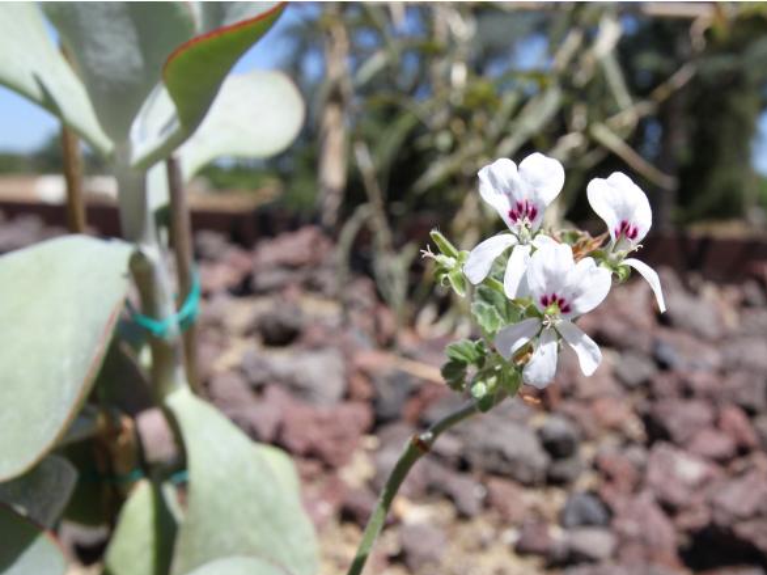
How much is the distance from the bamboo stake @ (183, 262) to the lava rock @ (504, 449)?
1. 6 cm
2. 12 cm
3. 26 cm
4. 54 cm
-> 3. 26 cm
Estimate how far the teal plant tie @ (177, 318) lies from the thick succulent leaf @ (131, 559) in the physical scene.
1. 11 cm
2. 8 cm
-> 1. 11 cm
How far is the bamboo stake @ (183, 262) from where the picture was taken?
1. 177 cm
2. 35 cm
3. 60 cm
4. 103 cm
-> 3. 60 cm
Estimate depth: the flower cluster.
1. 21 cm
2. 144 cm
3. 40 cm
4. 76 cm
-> 3. 40 cm
